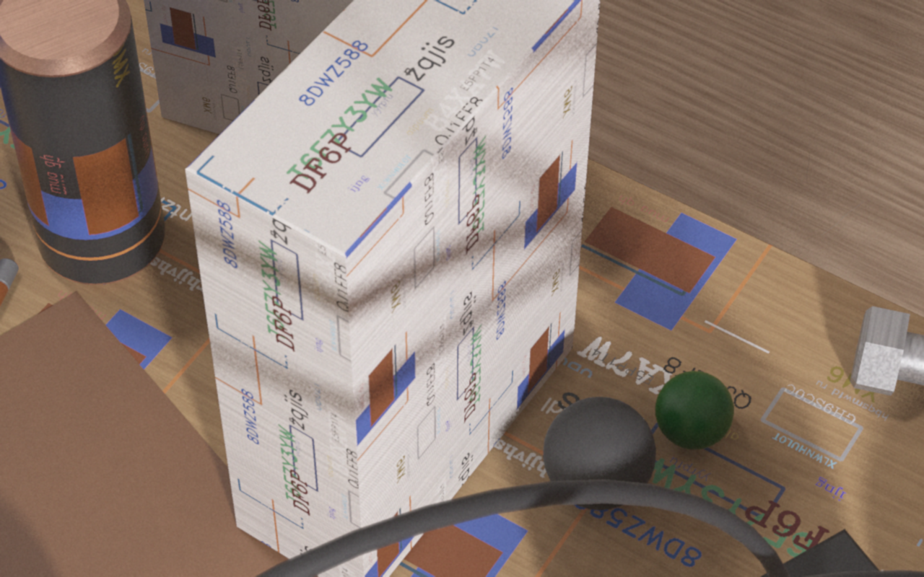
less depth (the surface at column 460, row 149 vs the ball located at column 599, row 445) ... The surface at column 460, row 149.
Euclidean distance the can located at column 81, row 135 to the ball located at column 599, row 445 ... 8.9 in.
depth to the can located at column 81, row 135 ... 32.7 in.
